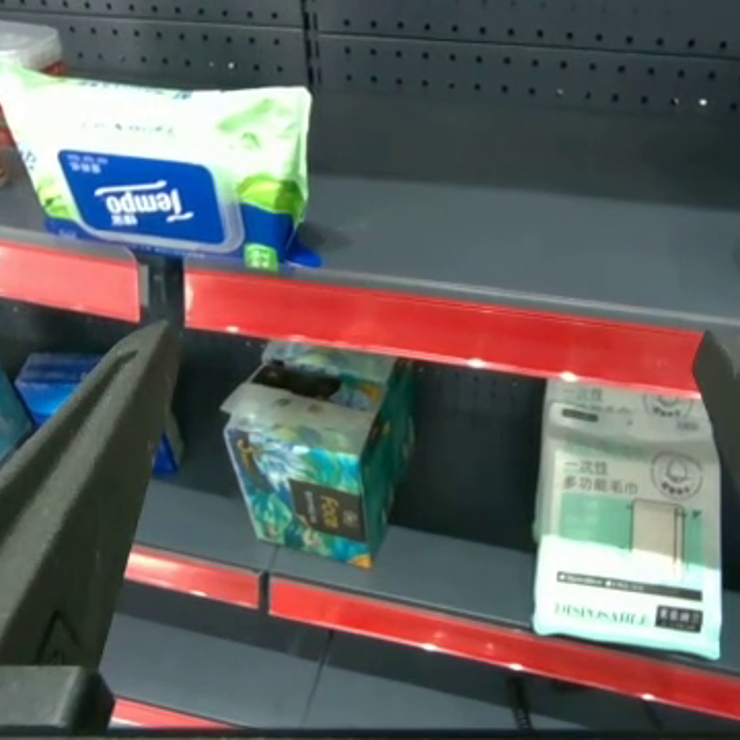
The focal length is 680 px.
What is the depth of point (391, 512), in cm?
71.9
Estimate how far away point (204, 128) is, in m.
0.35
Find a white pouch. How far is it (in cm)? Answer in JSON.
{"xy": [627, 514], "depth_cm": 62.9}
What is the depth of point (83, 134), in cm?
35.7
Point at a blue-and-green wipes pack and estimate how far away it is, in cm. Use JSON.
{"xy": [153, 165], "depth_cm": 35.9}
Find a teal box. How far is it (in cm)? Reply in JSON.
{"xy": [319, 455], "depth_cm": 55.9}
